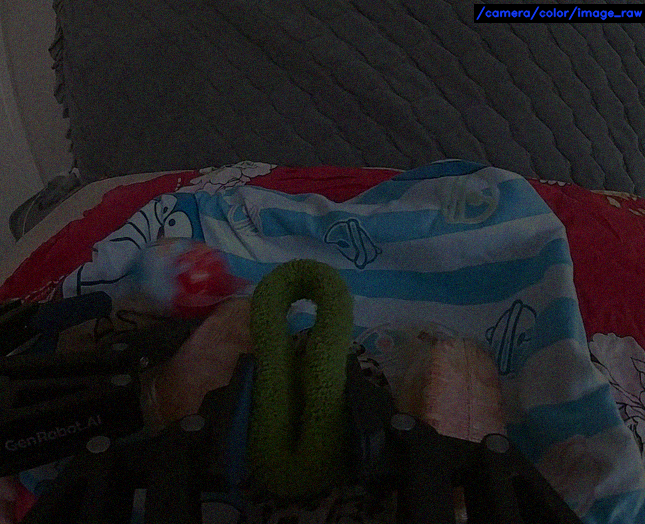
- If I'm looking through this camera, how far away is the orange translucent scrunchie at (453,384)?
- Its depth is about 9.8 cm.
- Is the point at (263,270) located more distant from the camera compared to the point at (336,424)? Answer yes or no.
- yes
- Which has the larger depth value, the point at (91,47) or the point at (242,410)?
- The point at (91,47), by depth.
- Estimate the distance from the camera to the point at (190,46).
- 38.5 cm, roughly.
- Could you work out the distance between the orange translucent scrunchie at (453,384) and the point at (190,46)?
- Around 53.9 cm, point to point.
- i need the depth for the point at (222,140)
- 45.3 cm, roughly.
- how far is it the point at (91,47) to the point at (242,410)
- approx 72.3 cm
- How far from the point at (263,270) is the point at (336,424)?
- 14.7 cm or so.
